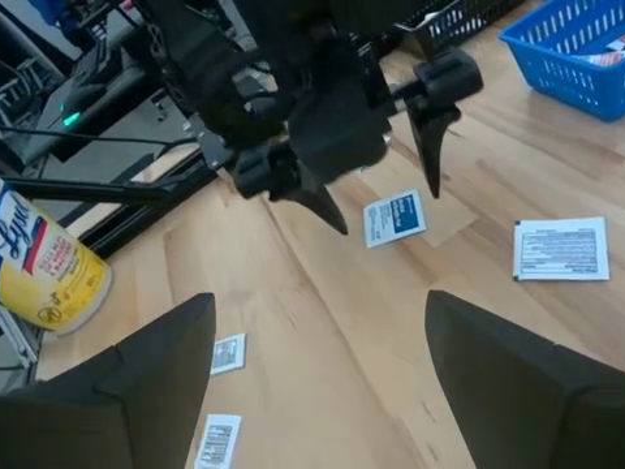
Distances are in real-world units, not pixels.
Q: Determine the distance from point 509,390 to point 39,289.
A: About 48.7cm.
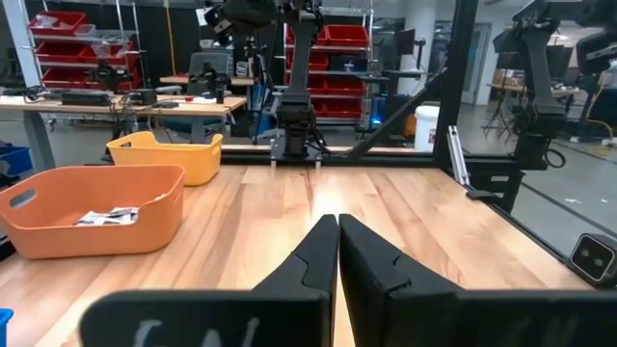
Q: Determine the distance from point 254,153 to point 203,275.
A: About 46.3cm.
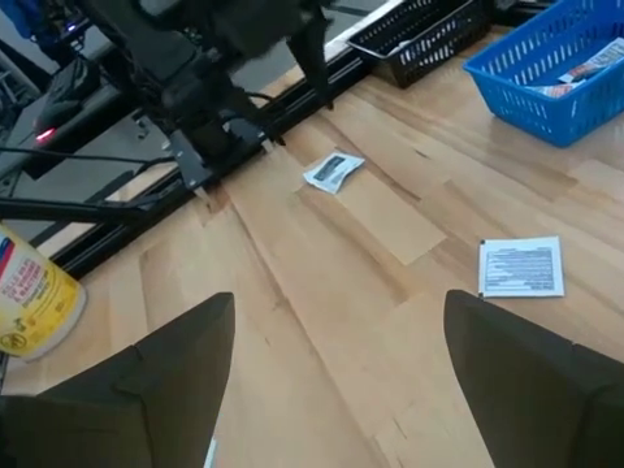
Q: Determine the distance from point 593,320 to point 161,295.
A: About 38.1cm.
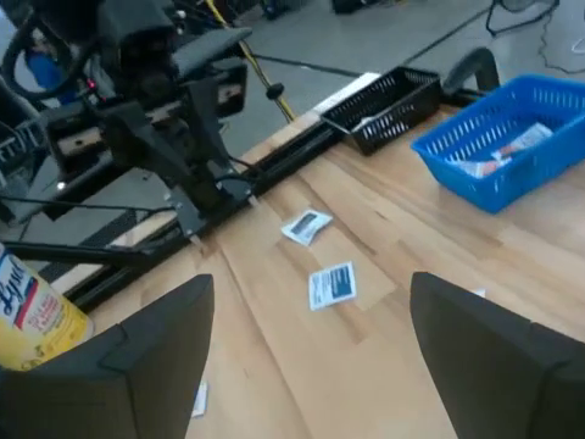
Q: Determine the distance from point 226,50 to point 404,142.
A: About 65.1cm.
